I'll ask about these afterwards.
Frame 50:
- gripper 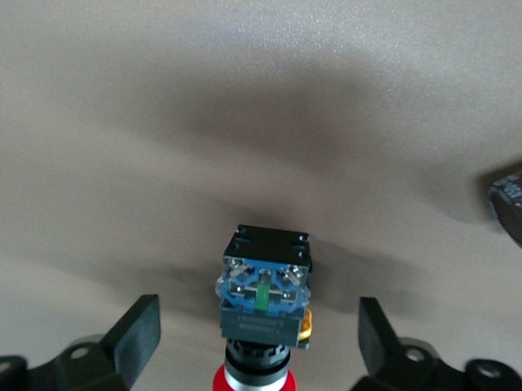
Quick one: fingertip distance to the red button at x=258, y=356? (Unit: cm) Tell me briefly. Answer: From the fingertips, the distance to the red button at x=258, y=356 comes to 2.6 centimeters.
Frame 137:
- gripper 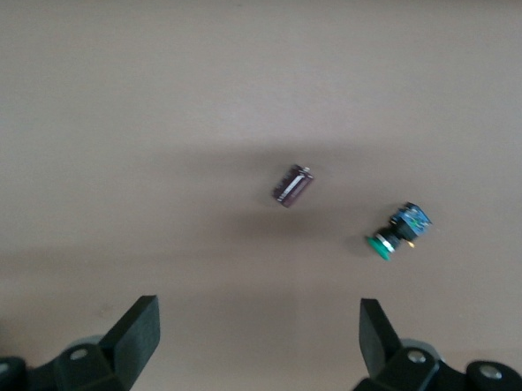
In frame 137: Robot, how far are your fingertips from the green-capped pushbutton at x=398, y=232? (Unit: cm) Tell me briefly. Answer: The green-capped pushbutton at x=398, y=232 lies roughly 32.1 centimeters from the fingertips.
